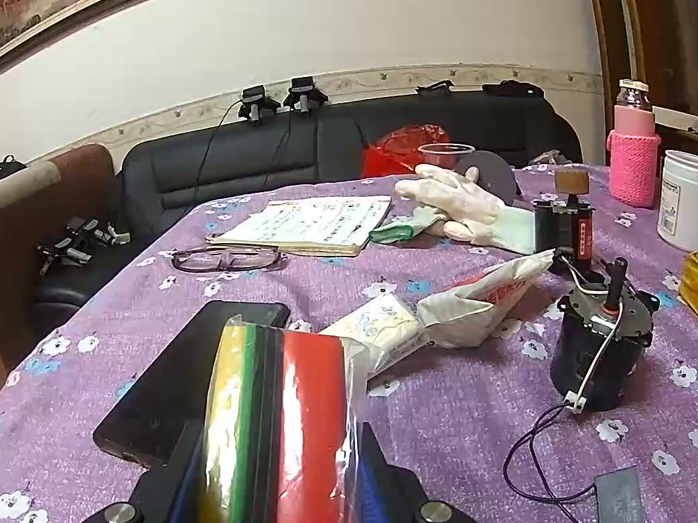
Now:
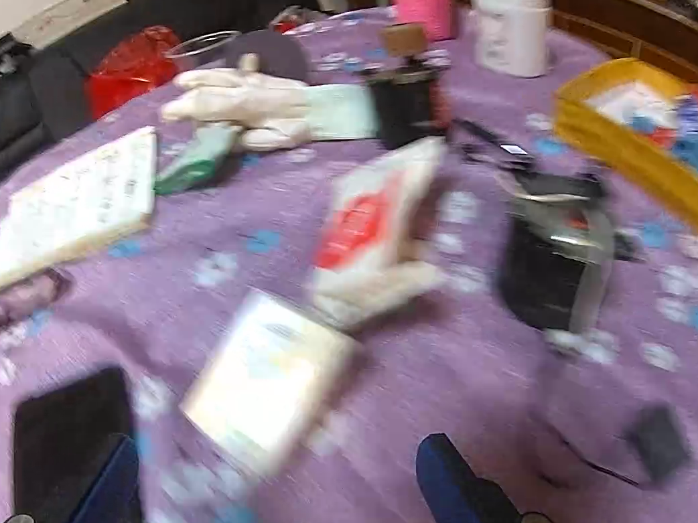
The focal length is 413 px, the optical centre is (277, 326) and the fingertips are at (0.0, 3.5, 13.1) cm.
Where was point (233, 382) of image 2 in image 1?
[344, 329]
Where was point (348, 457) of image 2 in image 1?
[387, 406]
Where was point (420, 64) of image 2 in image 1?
[577, 203]
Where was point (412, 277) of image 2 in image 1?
[483, 316]
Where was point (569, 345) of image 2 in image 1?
[574, 404]
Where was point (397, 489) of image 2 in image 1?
[404, 436]
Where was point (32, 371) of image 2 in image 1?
[230, 295]
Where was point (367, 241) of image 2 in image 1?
[465, 286]
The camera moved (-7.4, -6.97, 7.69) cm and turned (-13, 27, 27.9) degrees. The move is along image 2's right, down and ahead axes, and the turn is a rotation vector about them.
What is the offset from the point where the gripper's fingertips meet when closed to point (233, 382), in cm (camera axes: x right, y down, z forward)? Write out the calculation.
Match in image 1: (344, 329)
Lens distortion: small
Without the rotation = (344, 329) rotated by (13, -27, -27.9) degrees = (120, 250)
Disparity in y = 250 − 382 = -132 px
Pixels from centre = 250 − 326 = -76 px
Depth = (focal length × move down − pixels from centre × move ahead) / disparity = (413 × (-6.97) − (-76) × 7.69) / (-132) = (-2878.61 − (-584.44)) / (-132) = -2294.17 / (-132) = 17.4 cm
Right of the camera = (x − centre x) × depth / focal length = (233 − 277) × 17.4 / 413 = -1.9 cm
Down from the camera = (y − centre y) × depth / focal length = (382 − 326) × 17.4 / 413 = 2.4 cm
From the fingertips = (right, down, depth) − fingertips = (-1.9, 2.4, 17.4) − (0.0, 3.5, 13.1) = (-1.9, -1.1, 4.3) cm
Between the fingers? no
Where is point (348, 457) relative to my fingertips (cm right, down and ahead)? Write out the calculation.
Match in image 1: (387, 406)
Lens distortion: small
Without the rotation = (387, 406) rotated by (13, -27, -27.9) degrees = (197, 300)
Disparity in y = 300 − 457 = -157 px
Pixels from centre = 300 − 326 = -26 px
Depth = (focal length × move down − pixels from centre × move ahead) / disparity = (413 × (-6.97) − (-26) × 7.69) / (-157) = (-2878.61 − (-199.94)) / (-157) = -2678.67 / (-157) = 17.1 cm
Right of the camera ≈ 3.1 cm
Down from the camera ≈ 5.7 cm
From the fingertips = (right, down, depth) − fingertips = (3.1, 5.7, 17.1) − (0.0, 3.5, 13.1) = (3.1, 2.2, 4.0) cm
Between the fingers? no
